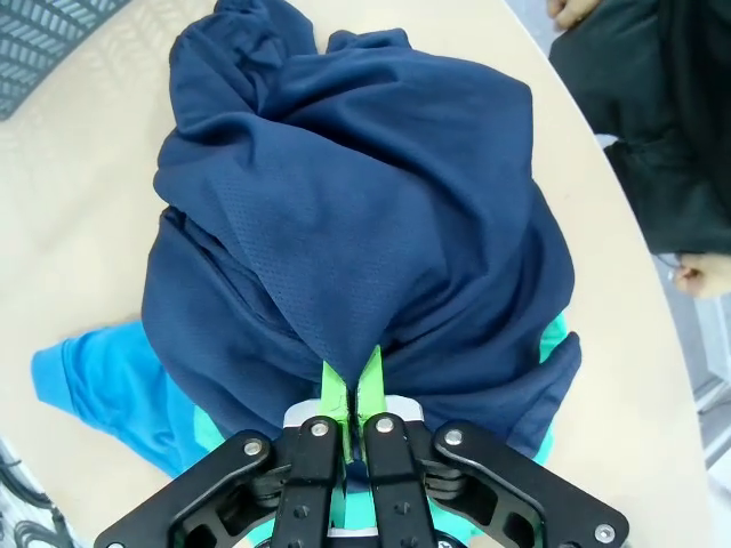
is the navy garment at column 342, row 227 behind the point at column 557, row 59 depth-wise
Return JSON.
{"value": false}
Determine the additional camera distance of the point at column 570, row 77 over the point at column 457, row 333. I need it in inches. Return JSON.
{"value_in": 10.7}
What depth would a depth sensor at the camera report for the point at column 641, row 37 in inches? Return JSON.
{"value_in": 11.8}
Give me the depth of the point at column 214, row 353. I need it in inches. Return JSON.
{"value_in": 5.7}
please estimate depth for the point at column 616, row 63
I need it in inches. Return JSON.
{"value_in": 13.6}
